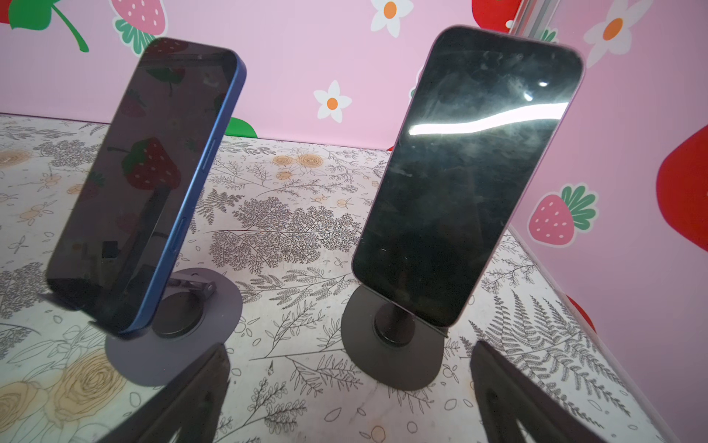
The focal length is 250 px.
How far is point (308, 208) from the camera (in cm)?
30.0
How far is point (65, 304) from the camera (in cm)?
12.6
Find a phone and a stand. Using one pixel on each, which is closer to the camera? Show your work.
Phone: pixel (497, 85), depth ≈ 12.2 cm
Stand: pixel (392, 345), depth ≈ 19.0 cm
Comparison: 12.2 < 19.0
Closer to the camera: phone
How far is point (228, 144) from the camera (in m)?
0.386
